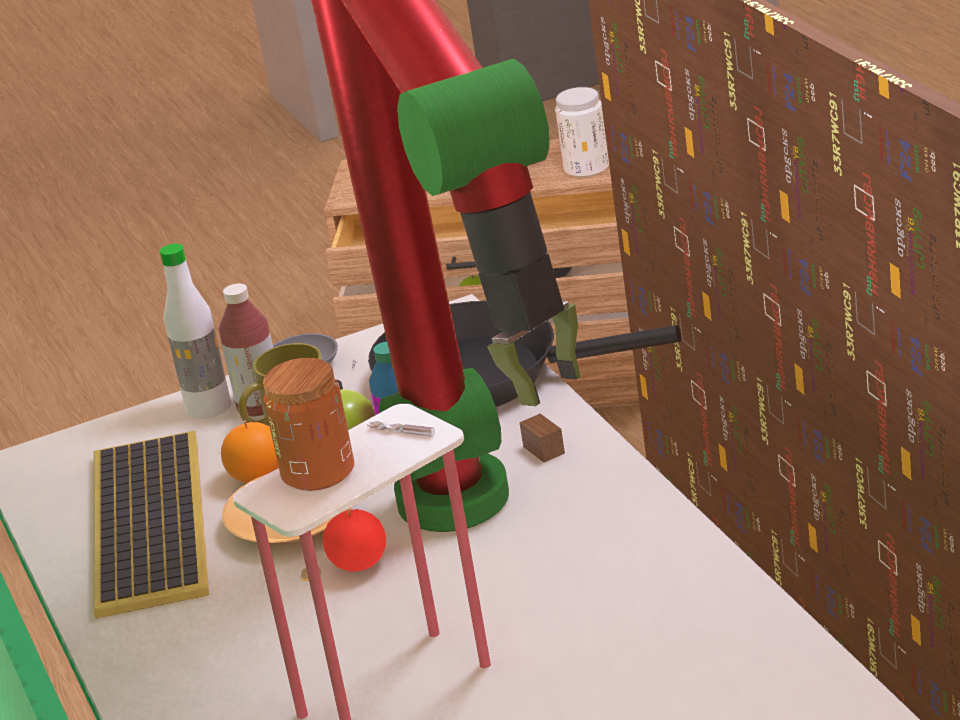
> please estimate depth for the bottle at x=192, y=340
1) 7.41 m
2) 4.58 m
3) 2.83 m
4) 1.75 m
3
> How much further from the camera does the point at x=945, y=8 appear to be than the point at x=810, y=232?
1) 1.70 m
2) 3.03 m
2
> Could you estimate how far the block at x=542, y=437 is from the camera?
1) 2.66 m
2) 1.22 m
1
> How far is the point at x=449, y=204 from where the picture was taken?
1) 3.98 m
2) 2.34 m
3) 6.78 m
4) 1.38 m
1
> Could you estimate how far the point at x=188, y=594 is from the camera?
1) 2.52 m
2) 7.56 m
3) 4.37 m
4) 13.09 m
1
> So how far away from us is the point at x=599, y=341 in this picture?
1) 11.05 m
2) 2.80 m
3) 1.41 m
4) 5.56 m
2
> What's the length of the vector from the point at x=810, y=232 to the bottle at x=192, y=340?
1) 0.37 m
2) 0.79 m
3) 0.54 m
2
